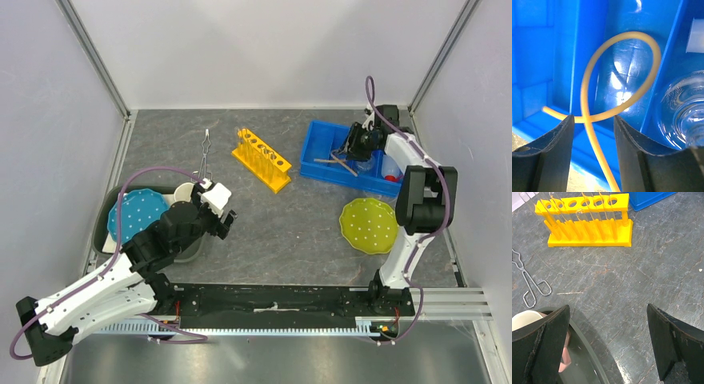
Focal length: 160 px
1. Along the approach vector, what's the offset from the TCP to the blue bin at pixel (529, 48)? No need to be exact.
4 in
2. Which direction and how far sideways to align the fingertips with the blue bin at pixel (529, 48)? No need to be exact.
3 in to the left
